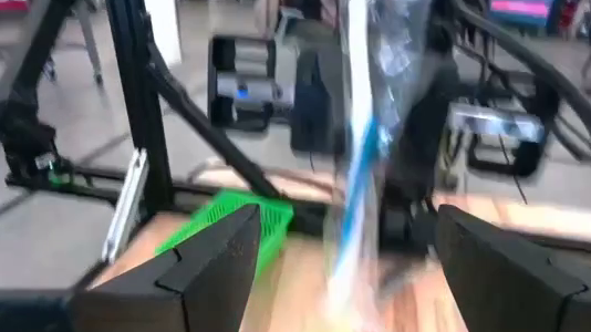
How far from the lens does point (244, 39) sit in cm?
20.3

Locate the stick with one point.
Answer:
[364, 102]

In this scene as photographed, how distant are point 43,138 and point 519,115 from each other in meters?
0.68

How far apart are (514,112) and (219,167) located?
560mm

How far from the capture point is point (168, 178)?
1.841 feet

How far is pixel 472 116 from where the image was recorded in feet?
0.59

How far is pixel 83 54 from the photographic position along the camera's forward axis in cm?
447.3

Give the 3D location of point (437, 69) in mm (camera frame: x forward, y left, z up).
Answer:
(169, -69, 47)

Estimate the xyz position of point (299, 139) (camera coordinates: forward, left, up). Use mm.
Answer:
(192, -2, 14)

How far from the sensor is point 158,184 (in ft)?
1.82

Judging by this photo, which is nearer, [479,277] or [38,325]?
[38,325]

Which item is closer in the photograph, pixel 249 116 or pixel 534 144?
pixel 534 144

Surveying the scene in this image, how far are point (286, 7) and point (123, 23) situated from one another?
10.509 feet

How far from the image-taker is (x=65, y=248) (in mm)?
1668

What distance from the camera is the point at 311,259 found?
49.5 centimetres

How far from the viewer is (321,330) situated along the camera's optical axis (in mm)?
400

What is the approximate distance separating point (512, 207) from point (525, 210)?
0.02m

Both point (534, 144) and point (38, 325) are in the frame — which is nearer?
point (38, 325)
